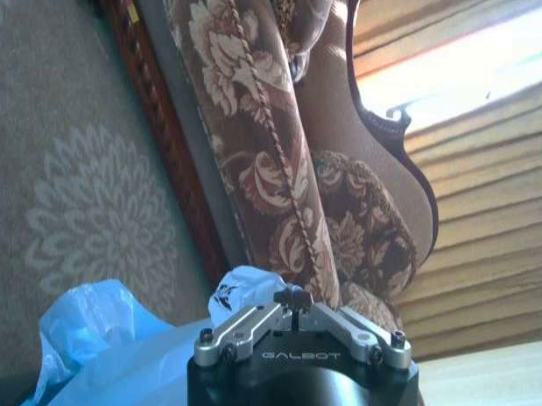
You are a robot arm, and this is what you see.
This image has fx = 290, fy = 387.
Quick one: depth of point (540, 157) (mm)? roughly 2194 millimeters
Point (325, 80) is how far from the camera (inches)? roughly 57 inches
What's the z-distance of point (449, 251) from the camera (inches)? roughly 103 inches
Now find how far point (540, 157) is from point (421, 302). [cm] roughly 138 centimeters
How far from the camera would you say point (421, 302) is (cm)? roughly 289 centimeters
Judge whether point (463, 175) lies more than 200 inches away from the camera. no
